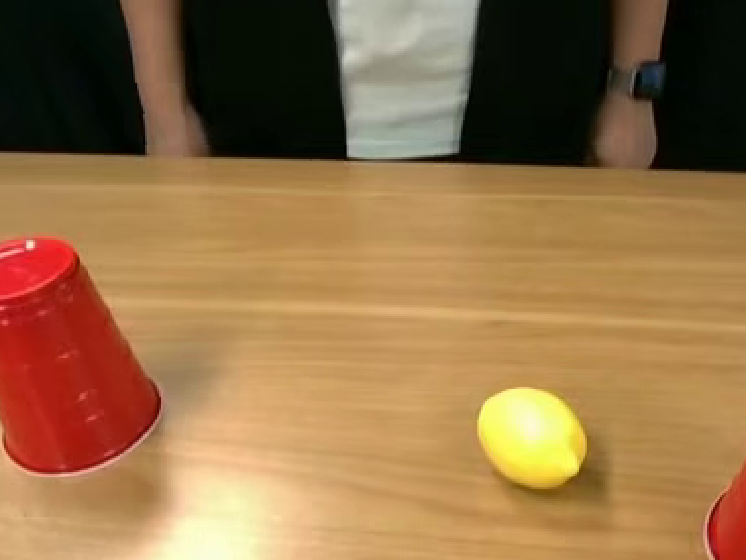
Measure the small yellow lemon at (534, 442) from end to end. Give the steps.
Actual size ~ 5.8 cm
Opposite edges: (509, 390), (557, 487)
Size in pixels = sqrt((557 - 509)**2 + (487 - 390)**2) = 108 px
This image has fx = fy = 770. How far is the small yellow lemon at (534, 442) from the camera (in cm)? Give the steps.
Distance from the camera = focal length * actual size / size in pixels = 770 * 5.8 / 108 = 41.4 cm
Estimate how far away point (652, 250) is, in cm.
59.7
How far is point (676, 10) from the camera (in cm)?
77.6
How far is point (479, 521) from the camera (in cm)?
40.8
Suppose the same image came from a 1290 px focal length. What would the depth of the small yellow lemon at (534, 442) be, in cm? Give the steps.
Distance from the camera = focal length * actual size / size in pixels = 1290 * 5.8 / 108 = 69.3 cm
